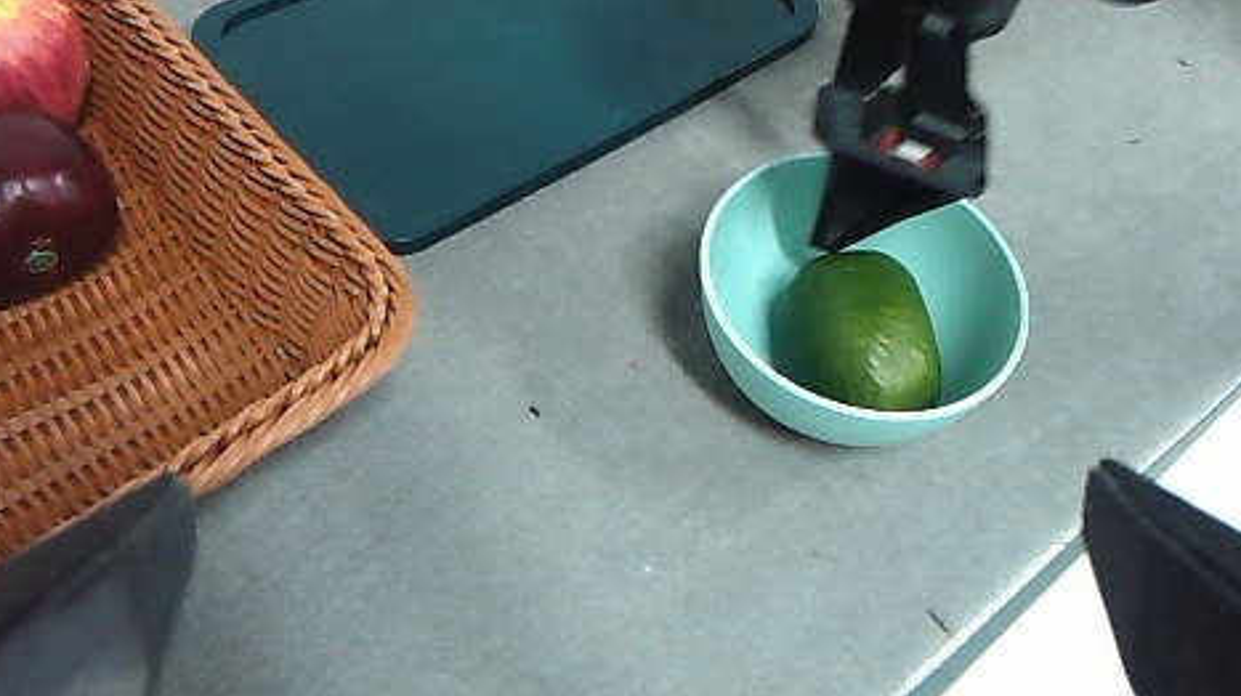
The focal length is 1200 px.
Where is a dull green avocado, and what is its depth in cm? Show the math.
Position in the image: (851, 330)
Edges: (774, 330), (931, 330)
Apparent size = 931 - 774 = 157 px
Real size ≈ 6.2 cm
Distance = focal length * real size / apparent size = 1200 * 6.2 / 157 = 47.4 cm
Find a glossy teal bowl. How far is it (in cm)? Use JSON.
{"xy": [952, 248], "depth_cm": 46.8}
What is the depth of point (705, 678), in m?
0.39
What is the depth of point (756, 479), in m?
0.44
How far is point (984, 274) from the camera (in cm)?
45.8
